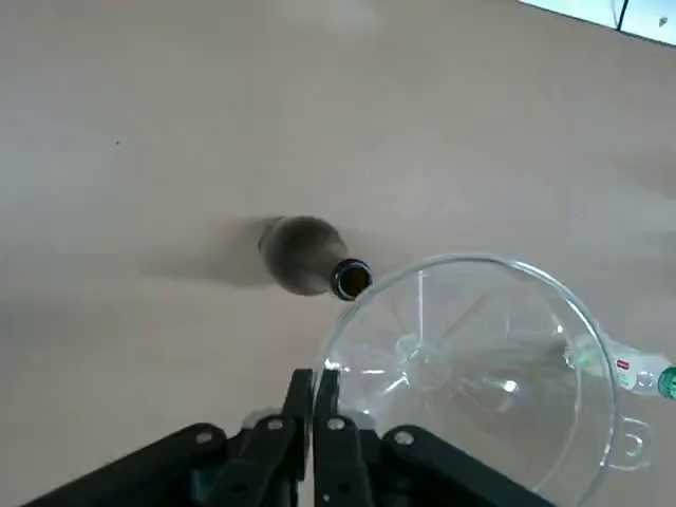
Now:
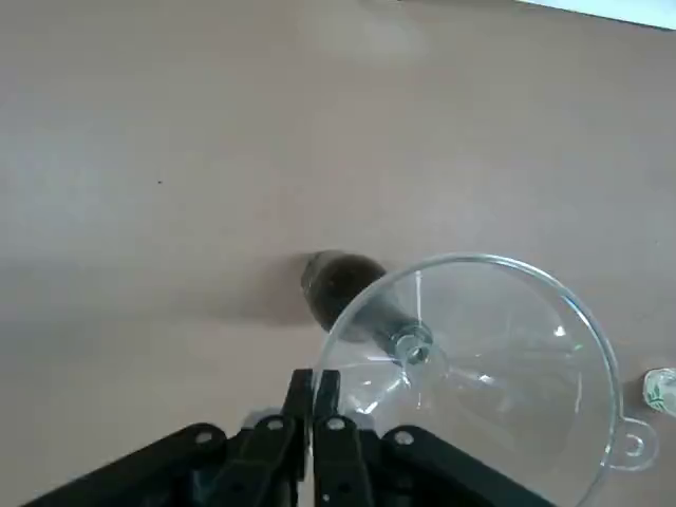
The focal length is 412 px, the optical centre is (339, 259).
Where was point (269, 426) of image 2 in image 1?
on the gripper
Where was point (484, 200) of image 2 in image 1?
[432, 174]
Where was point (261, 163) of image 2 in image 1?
[221, 129]
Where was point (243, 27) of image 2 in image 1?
out of view
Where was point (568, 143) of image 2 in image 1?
[510, 125]
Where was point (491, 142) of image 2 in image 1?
[441, 120]
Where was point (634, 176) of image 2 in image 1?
[566, 159]
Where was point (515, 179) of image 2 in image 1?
[462, 156]
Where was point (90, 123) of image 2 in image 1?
[44, 79]
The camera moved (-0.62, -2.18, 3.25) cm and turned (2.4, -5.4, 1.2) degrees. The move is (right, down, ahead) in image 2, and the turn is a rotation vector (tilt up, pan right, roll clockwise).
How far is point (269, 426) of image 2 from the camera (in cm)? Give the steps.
In image 1: it moves with the camera, so can't triangulate
Estimated depth ≈ 10.9 cm
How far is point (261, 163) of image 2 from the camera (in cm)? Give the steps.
In image 1: (221, 129)
Lens distortion: small
Corrected for the turn = (221, 129) rotated by (-2.4, 5.4, -1.2) degrees = (261, 152)
Shift in y = 152 − 163 = -11 px
Pixels from centre = 152 − 259 = -107 px
Depth = (focal length × move down − pixels from centre × move ahead) ÷ shift = (412 × (-2.18) − (-107) × 3.25) ÷ (-11) = (-898.16 − (-347.75)) ÷ (-11) = -550.41 ÷ (-11) = 50.0 cm
